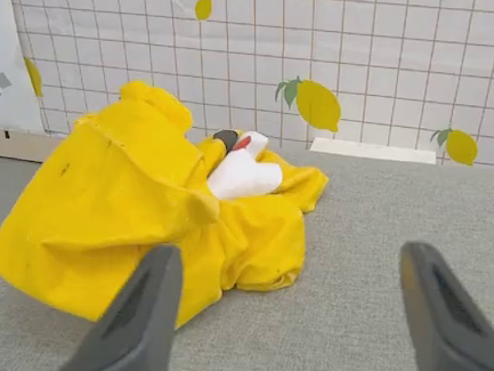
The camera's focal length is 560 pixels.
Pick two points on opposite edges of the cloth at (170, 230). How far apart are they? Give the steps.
Real size: about 15.5 cm
Opposite edges: (43, 164), (279, 287)
Size in the image = sqrt((279 - 43)^2 + (287 - 164)^2) = 266 px
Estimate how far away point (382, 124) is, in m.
0.989
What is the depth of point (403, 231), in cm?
38.5
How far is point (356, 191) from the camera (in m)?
0.438
